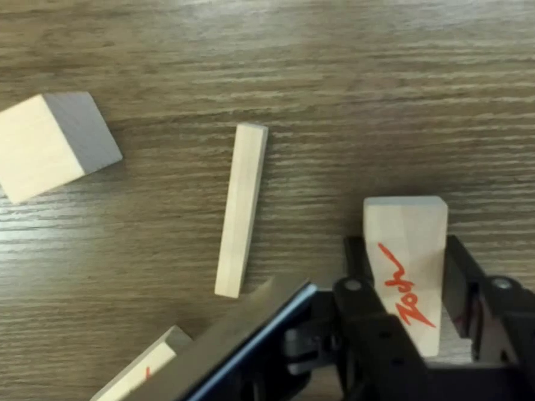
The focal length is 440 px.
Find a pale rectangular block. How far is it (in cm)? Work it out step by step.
Location: (45, 142)
Edges: (25, 101), (63, 183)
Size in the image = sqrt((63 - 25)**2 + (183 - 101)**2) = 90 px
Actual size ~ 2.8 cm
Distance from the camera = focal length * actual size / size in the image = 440 * 2.8 / 90 = 13.7 cm
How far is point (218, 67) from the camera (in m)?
0.162
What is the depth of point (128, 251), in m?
0.184
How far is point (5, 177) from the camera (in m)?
0.148
